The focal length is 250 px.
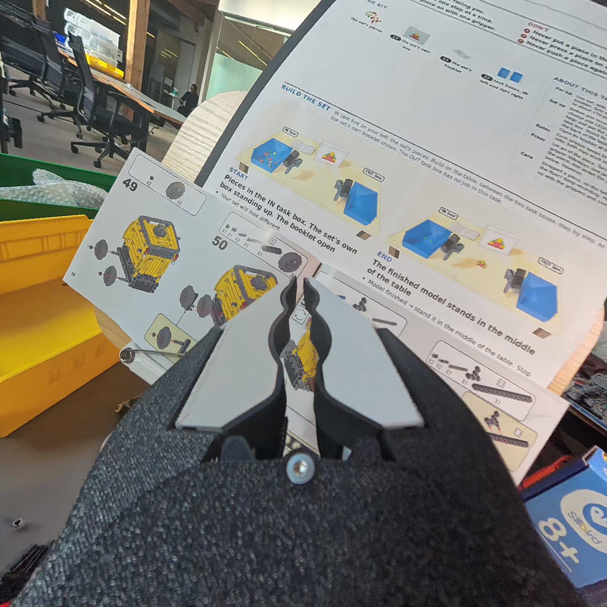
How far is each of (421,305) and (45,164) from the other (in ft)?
2.521

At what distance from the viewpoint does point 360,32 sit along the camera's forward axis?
8.20 inches

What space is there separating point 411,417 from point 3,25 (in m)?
6.005

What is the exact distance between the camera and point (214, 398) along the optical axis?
70mm

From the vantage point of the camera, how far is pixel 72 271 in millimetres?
212

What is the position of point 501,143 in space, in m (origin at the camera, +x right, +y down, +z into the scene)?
(0.143, -0.115, 0.183)

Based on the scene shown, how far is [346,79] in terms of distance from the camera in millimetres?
200

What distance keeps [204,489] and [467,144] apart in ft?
0.805

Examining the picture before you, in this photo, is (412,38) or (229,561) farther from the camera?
(412,38)

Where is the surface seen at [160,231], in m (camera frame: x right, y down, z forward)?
(-0.112, -0.057, 0.200)

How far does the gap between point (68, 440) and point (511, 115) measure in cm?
49.4

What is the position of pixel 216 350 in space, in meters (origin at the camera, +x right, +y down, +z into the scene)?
(-0.029, 0.016, 0.085)

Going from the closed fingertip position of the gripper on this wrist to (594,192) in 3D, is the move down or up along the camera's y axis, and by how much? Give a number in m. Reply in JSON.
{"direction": "up", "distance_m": 0.061}

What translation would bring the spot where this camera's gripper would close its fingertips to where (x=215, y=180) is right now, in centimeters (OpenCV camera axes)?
(-6.9, -8.2, 4.7)

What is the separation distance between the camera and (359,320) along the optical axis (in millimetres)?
100

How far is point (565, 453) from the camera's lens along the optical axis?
1.588 m

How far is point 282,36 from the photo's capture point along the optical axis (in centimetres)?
415.6

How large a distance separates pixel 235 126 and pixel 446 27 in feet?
0.625

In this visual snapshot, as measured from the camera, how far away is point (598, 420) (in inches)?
42.69

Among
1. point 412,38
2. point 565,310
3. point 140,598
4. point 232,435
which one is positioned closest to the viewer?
point 140,598

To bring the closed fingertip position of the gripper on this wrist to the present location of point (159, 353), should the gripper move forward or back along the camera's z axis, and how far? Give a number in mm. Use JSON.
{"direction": "forward", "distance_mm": 31}

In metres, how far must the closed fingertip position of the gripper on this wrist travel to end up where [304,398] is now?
0.082

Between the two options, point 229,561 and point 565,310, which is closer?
point 229,561

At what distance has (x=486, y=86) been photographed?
0.635 ft

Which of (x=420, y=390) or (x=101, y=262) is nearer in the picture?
(x=420, y=390)

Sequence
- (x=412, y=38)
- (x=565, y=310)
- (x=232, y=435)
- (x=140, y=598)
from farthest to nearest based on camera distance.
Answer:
(x=412, y=38) > (x=565, y=310) > (x=232, y=435) > (x=140, y=598)

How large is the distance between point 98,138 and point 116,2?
11.363 feet
